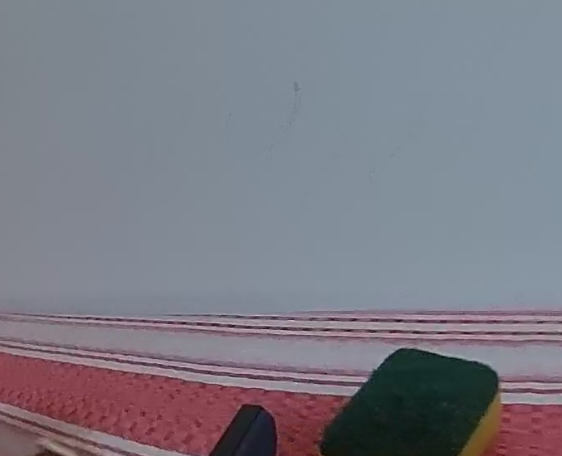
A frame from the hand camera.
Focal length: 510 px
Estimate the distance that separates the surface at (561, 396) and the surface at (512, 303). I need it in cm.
Estimated: 9.3 centimeters.
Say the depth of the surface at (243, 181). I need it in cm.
33.2 centimeters, roughly.
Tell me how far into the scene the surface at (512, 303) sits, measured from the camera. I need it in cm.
It's roughly 28.5 centimeters from the lens.
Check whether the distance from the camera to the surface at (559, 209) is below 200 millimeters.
No
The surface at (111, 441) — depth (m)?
Roughly 0.261 meters.
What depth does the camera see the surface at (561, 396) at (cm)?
Its depth is about 19.9 centimeters.
